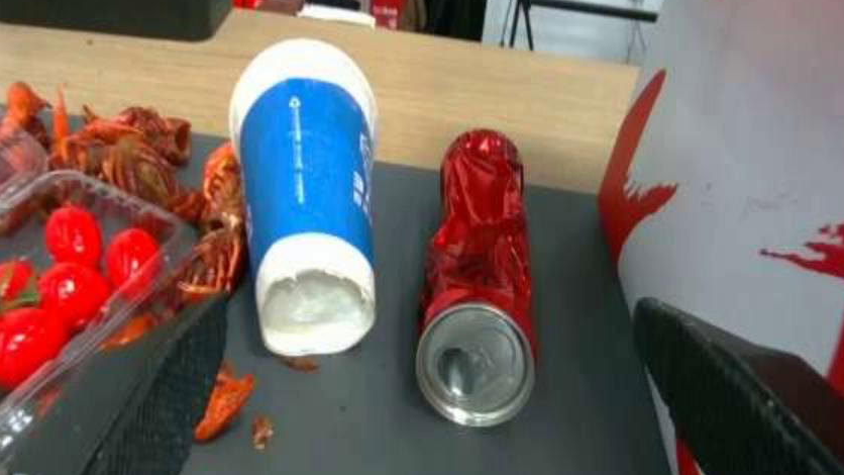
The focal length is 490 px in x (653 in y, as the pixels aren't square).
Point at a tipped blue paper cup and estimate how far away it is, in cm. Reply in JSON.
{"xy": [311, 195], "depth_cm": 23.8}
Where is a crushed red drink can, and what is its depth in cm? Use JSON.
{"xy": [479, 276], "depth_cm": 23.2}
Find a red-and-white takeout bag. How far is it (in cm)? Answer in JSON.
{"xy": [759, 123], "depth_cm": 16.0}
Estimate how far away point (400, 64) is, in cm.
51.7
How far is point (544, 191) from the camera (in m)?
0.374
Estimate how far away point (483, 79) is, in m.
0.507
